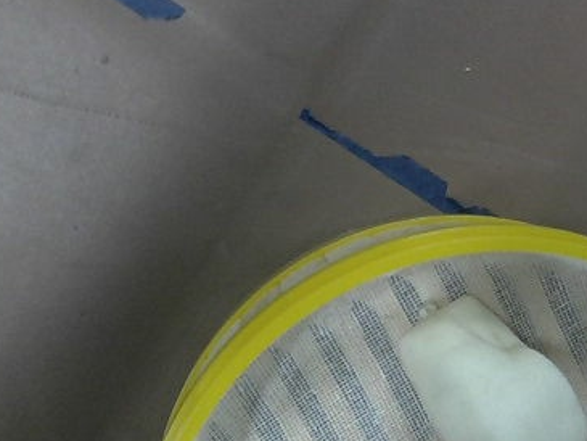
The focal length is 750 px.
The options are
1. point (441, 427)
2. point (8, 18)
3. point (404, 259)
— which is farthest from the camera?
point (8, 18)

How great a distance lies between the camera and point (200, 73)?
0.271 metres

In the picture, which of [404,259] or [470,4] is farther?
[470,4]

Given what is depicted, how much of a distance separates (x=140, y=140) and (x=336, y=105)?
0.231 feet

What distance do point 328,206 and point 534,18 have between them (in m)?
0.103

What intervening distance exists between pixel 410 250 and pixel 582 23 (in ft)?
0.420

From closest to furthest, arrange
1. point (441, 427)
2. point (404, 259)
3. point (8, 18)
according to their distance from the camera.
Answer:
point (404, 259) → point (441, 427) → point (8, 18)

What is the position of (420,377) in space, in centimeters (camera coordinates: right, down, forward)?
(4.2, 5.2, 24.0)

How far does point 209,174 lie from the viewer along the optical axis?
0.273 m

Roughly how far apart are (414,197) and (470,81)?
4.7 centimetres

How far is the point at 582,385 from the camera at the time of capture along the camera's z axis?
25.3 centimetres

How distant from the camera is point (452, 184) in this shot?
0.276m

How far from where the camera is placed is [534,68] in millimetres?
276

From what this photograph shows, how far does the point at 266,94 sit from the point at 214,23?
0.030 metres

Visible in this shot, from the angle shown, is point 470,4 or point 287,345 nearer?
point 287,345

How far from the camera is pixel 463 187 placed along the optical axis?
0.277 metres

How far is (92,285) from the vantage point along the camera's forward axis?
273 millimetres

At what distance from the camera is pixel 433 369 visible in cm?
23.5

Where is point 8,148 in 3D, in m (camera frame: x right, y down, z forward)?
(-0.097, -0.024, 0.270)

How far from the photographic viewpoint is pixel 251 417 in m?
0.241

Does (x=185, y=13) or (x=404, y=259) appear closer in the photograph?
(x=404, y=259)

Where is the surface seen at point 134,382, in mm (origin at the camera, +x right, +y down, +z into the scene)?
(-58, 59, 275)
